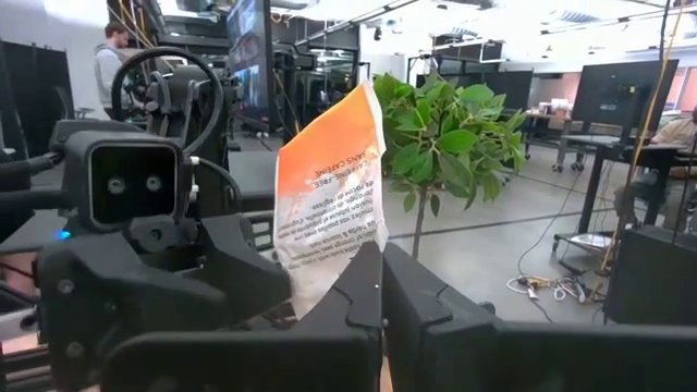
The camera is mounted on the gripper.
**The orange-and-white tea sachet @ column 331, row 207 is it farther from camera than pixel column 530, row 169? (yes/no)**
No.

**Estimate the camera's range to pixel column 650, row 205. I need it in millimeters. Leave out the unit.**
2587

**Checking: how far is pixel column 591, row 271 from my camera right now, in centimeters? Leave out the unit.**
259.2

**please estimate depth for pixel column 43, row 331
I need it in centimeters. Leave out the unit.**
13.4

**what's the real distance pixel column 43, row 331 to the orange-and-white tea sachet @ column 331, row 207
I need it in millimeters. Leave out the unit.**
121

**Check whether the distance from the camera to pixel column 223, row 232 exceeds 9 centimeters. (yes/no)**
Yes.

